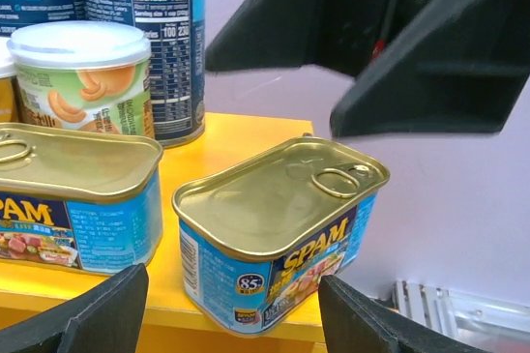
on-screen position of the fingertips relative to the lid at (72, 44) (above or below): below
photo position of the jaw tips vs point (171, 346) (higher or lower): higher
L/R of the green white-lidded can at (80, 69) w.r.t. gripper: left
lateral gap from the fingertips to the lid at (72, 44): left 8.3 cm
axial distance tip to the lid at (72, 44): 11.0 cm
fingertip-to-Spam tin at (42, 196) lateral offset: left 8.0 cm
